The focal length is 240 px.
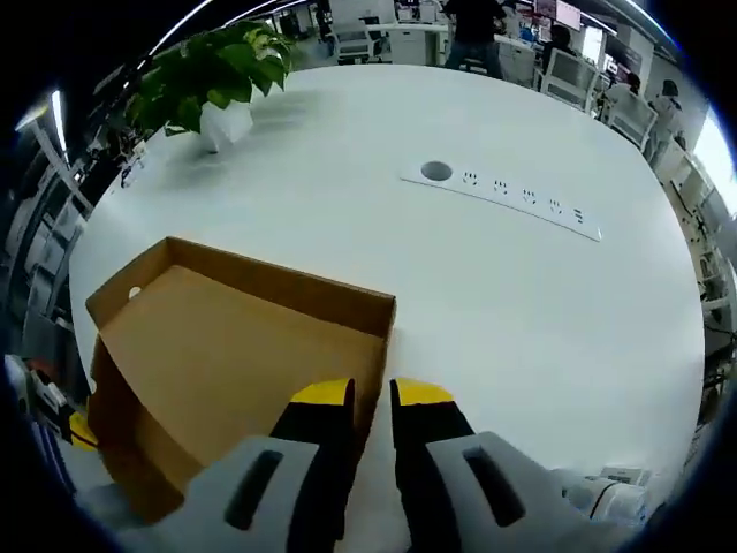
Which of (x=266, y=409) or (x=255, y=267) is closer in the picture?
(x=266, y=409)

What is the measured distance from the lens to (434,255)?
0.760 ft

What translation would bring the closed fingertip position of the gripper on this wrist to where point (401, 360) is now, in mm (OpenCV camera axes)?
(15, 17, 62)

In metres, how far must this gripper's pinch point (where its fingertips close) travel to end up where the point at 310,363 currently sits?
0.07

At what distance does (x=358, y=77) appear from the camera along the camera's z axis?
52.4cm

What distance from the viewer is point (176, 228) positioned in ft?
1.03

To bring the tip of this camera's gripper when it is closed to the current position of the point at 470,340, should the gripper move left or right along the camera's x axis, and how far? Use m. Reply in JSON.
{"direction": "right", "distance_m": 0.075}

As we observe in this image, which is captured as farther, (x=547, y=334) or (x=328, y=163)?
(x=328, y=163)

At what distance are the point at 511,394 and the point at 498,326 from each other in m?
0.06

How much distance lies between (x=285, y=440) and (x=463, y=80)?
770 millimetres

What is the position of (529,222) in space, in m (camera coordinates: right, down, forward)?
(0.187, -0.058, 0.236)

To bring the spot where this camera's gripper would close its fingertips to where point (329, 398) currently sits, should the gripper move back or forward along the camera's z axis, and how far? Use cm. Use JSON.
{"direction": "back", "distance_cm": 4.2}

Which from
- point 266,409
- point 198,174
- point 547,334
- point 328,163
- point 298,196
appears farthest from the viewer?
point 198,174

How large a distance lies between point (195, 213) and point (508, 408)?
489 mm

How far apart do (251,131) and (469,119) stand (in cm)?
45.7

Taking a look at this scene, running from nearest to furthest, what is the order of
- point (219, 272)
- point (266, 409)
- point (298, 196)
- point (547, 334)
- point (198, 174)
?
point (266, 409) → point (547, 334) → point (219, 272) → point (298, 196) → point (198, 174)

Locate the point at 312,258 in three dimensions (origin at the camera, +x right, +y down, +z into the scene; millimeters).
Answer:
(-59, -14, 246)

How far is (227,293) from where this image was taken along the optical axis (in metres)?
0.22

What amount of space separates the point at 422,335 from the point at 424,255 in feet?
0.26

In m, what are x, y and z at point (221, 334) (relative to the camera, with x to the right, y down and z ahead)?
(-0.134, 0.057, 0.186)

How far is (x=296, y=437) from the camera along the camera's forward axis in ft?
0.20

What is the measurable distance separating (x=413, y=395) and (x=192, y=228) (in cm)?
38.6

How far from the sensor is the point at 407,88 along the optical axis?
44.8 cm

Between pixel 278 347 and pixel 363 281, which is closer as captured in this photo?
pixel 278 347

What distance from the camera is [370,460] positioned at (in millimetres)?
151

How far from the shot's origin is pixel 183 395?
0.462 ft

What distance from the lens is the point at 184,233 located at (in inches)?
11.95
